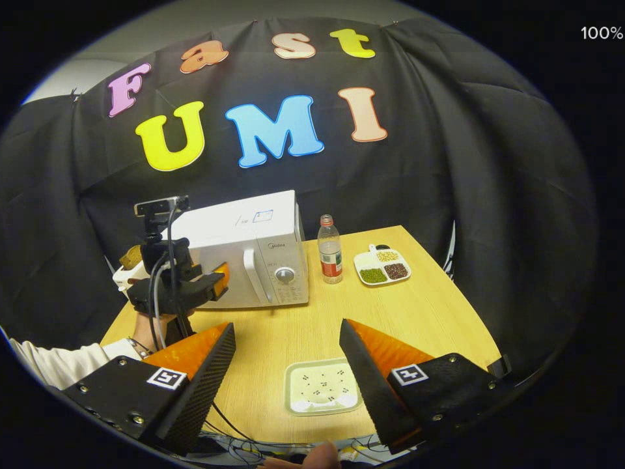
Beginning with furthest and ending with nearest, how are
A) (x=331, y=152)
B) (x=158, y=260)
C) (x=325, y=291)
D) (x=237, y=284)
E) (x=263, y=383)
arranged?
(x=331, y=152) > (x=325, y=291) > (x=237, y=284) > (x=263, y=383) > (x=158, y=260)

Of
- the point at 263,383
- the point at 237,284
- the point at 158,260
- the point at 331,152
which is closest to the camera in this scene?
the point at 158,260

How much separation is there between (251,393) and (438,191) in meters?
1.051

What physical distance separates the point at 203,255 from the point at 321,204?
1.765 feet

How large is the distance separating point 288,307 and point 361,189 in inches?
23.16

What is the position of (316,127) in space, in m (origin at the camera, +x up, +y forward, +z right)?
(0.458, 0.699, 0.027)

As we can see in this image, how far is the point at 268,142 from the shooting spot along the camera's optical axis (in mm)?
702

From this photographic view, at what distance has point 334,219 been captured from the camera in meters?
0.859

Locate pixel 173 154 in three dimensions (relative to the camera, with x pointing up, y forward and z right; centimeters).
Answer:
(37.7, 64.5, -54.7)

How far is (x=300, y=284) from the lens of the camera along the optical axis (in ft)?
1.513

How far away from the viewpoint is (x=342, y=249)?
2.378 ft

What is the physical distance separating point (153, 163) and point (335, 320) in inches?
36.72

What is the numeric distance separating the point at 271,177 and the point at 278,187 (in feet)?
0.166

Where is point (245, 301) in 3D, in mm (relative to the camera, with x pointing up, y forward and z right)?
(-189, 472, -163)

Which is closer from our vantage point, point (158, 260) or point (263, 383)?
point (158, 260)

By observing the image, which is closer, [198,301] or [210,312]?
[198,301]

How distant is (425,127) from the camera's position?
0.705m

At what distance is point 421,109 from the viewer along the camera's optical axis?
0.668 meters

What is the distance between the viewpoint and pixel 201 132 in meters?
0.635

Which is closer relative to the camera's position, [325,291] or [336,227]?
[325,291]

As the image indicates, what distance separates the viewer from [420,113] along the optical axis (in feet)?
2.224

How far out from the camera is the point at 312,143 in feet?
2.378

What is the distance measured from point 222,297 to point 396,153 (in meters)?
0.860
